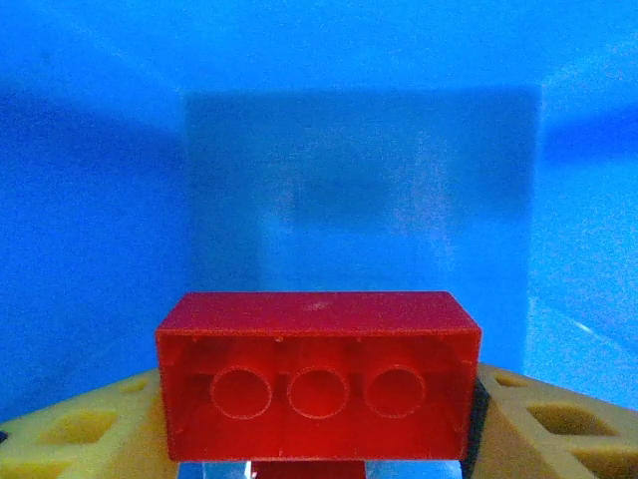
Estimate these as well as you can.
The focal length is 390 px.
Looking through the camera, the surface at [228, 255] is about 0.150 m away.
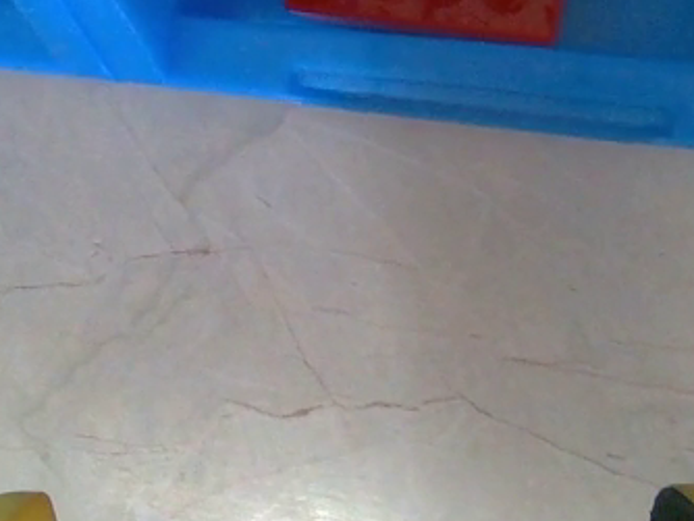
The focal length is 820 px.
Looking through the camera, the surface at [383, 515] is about 0.234 m away.
